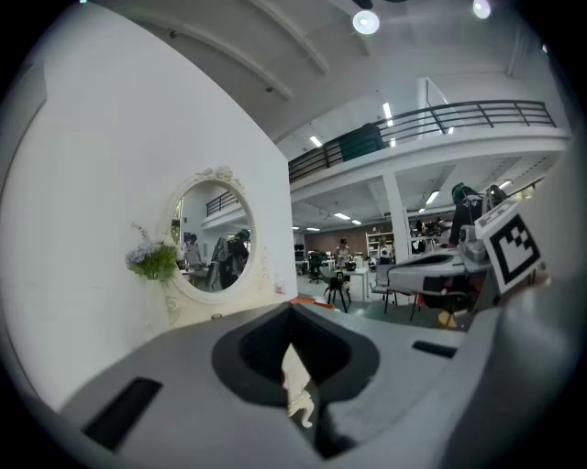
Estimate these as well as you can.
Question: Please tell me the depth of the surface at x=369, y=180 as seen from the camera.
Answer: 247.7 cm

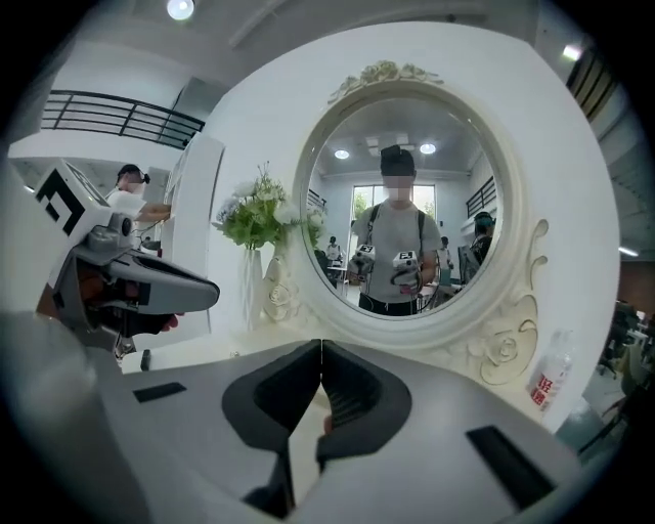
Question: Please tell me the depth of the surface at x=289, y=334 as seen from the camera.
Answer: 38.3 cm

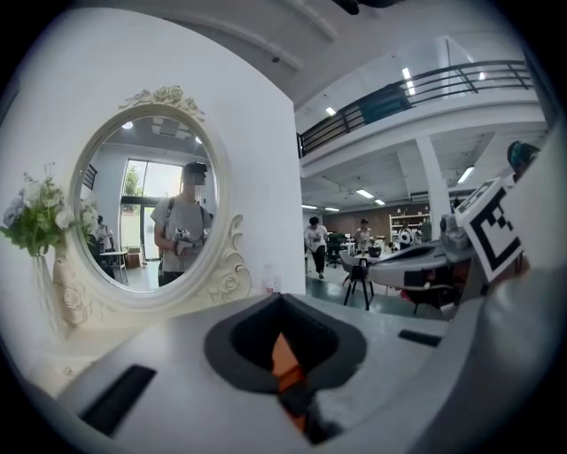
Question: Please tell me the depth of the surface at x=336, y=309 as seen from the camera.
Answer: 7.2 cm

